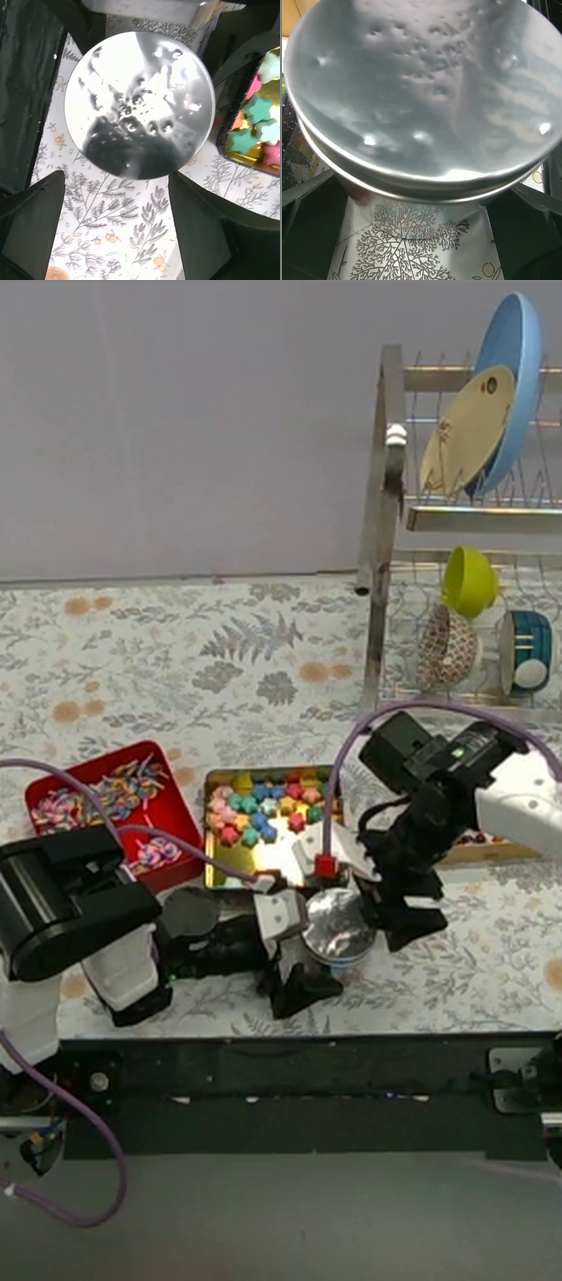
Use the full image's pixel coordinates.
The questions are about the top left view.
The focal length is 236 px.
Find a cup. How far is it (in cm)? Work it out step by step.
Position in the image: (136, 113)
Edge pixels: (64, 105), (215, 105)
Size in pixels = 215 - 64 = 151 px
True size ≈ 8.3 cm
Depth = focal length · true size / size in pixels = 236 · 8.3 / 151 = 13.0 cm
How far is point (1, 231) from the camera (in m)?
0.070
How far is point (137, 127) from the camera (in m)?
0.132
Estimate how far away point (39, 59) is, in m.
0.240
